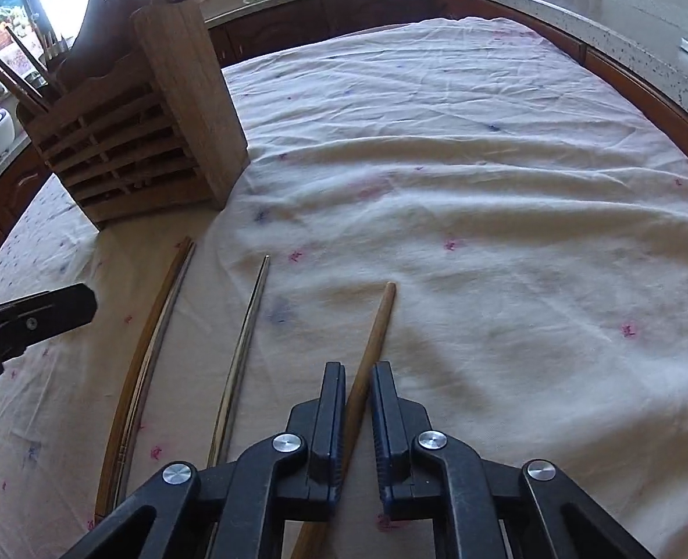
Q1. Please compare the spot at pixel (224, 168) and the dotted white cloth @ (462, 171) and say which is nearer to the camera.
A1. the dotted white cloth @ (462, 171)

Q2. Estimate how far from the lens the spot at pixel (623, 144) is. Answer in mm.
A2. 179 mm

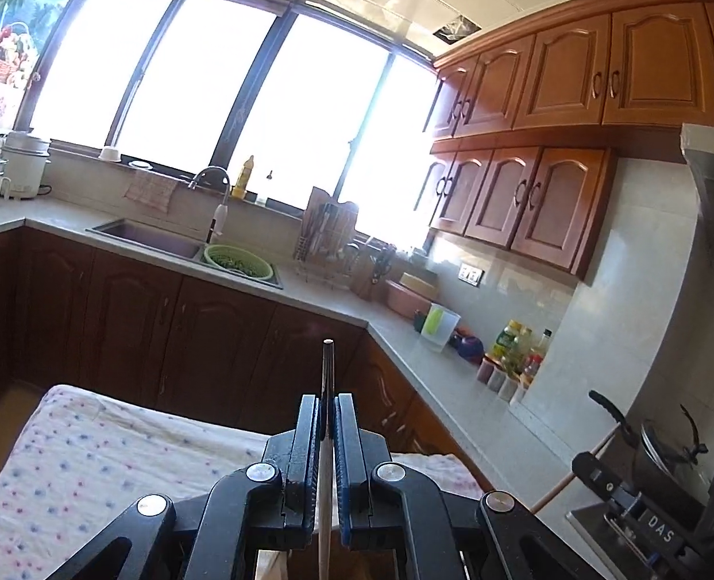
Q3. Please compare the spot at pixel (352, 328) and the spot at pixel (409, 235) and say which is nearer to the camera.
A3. the spot at pixel (352, 328)

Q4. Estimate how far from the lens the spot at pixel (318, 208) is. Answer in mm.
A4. 1594 mm

